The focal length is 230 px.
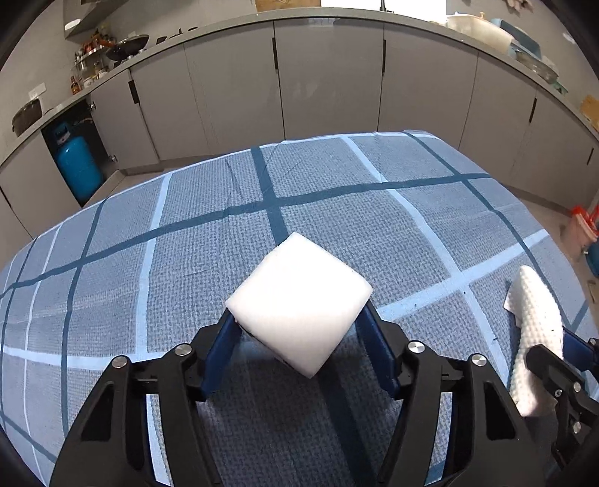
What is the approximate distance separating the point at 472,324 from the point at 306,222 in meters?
0.134

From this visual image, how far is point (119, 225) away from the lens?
7.23 inches

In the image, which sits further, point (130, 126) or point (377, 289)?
point (130, 126)

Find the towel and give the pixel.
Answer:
(535, 311)

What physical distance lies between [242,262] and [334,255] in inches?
2.32

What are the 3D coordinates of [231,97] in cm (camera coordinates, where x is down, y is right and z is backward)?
(-66.8, -29.2, -86.3)

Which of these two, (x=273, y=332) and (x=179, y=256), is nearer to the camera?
(x=273, y=332)

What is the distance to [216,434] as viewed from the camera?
0.263 feet

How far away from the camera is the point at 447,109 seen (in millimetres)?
710

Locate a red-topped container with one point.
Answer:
(584,225)

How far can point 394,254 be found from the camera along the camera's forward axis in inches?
5.68

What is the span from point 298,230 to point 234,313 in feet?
0.263

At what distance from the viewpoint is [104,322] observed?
11.9 centimetres

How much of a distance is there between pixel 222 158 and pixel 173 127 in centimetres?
110.4

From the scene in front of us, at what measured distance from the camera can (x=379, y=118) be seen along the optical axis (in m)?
0.839

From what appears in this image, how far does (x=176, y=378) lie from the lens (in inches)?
2.29

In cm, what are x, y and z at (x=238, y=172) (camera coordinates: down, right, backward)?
(-7.0, -5.5, -20.9)

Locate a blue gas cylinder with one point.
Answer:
(77, 169)

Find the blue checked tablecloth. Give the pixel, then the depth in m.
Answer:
(337, 187), 0.189 m

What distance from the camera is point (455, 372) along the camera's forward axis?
6.0 centimetres

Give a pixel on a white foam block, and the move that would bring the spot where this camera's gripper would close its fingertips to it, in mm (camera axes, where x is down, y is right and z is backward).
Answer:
(296,296), offset (-13, 0, 31)

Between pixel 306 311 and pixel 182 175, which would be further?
pixel 182 175
